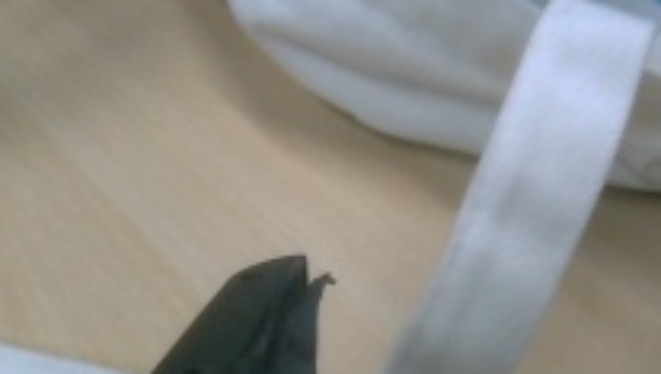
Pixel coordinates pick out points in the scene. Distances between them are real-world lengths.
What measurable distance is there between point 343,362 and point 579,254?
7.4 centimetres

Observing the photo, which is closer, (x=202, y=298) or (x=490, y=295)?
(x=490, y=295)

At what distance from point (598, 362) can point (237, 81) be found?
157 mm

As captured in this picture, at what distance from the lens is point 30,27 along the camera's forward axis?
293mm

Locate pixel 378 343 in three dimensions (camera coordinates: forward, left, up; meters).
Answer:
(0.181, -0.013, -0.041)

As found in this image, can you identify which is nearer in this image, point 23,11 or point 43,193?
point 43,193

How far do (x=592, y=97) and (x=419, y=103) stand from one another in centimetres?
9.8

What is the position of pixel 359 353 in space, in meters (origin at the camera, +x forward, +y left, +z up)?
(0.179, -0.008, -0.043)

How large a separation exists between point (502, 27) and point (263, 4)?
7.9 cm

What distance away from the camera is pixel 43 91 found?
0.870 feet

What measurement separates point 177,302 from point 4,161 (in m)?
0.086

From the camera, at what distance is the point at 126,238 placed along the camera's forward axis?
0.215 m

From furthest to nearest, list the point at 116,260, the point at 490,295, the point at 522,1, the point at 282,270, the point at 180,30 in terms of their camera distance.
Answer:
the point at 180,30, the point at 116,260, the point at 522,1, the point at 490,295, the point at 282,270

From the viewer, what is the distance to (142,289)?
0.663 feet

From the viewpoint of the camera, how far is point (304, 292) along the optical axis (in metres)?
0.093

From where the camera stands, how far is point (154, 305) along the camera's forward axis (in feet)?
0.650

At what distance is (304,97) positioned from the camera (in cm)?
24.8

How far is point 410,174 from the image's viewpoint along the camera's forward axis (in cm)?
21.9

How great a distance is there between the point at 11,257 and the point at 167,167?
5.1 cm

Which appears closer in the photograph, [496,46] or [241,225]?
[496,46]

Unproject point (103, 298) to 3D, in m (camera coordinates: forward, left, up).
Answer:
(0.202, 0.062, -0.032)

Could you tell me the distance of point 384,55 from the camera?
20.4 cm

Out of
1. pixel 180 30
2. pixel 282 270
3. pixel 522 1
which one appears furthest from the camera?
pixel 180 30
